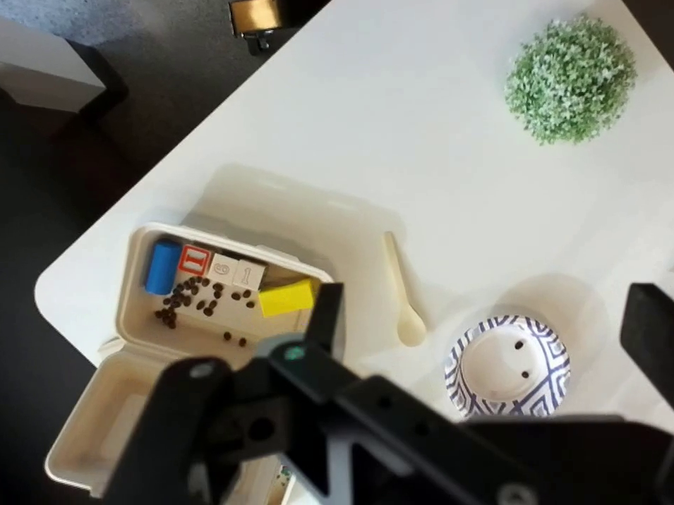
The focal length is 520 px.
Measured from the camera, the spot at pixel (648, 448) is 8.5 cm away.
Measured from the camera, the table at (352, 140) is 60.7 cm away.
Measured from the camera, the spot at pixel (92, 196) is 95.8 cm away.
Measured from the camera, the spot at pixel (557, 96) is 47.7 cm away.
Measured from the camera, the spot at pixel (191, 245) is 61.6 cm away.
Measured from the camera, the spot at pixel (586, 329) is 62.4 cm away.
